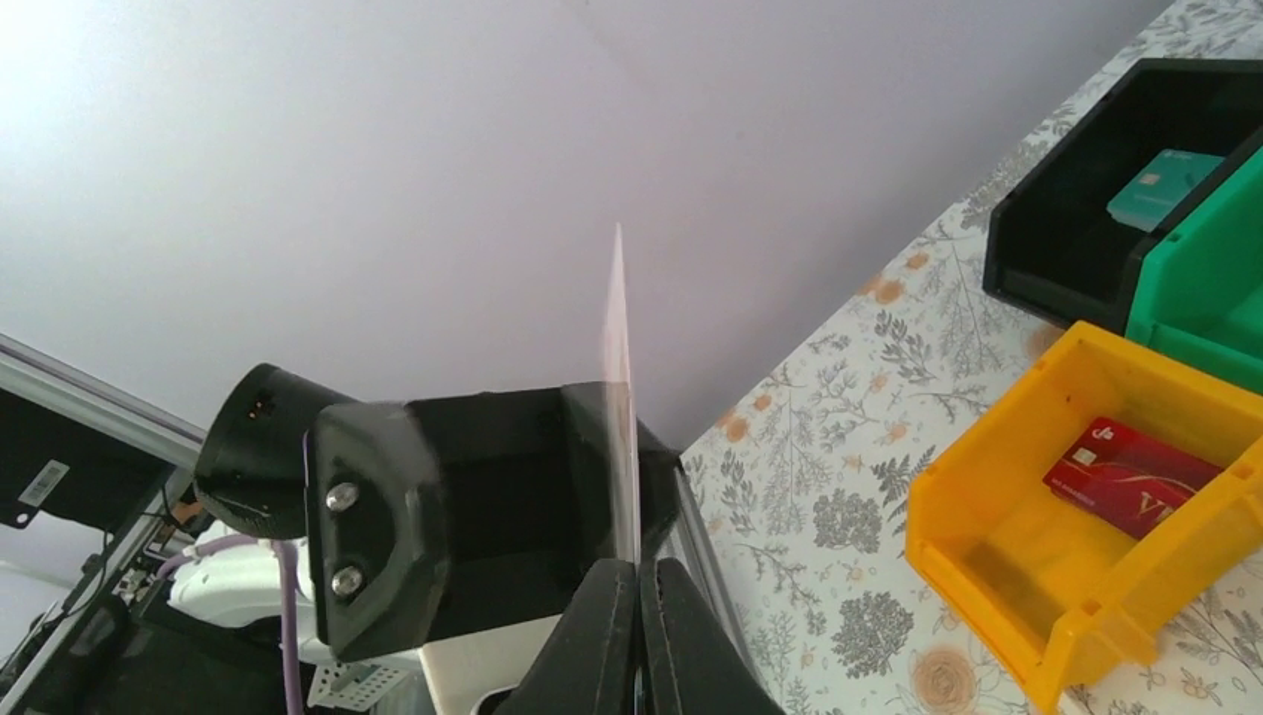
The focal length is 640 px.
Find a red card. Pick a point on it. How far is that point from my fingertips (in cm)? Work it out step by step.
Where the fingertips would meet: pixel (647, 590), depth ≈ 9.5 cm
Red card: pixel (1125, 475), depth ≈ 36.4 cm
Ahead = object depth - fingertip depth = 36.4 - 9.5 = 26.9 cm
Right of the fingertips ≈ 28.1 cm
Down from the fingertips ≈ 3.1 cm
Straight-line distance = √(ahead² + right² + down²) = √(26.9² + 28.1² + 3.1²) = 39.0 cm
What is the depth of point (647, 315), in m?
0.680
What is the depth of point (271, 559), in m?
0.368
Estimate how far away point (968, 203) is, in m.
0.605
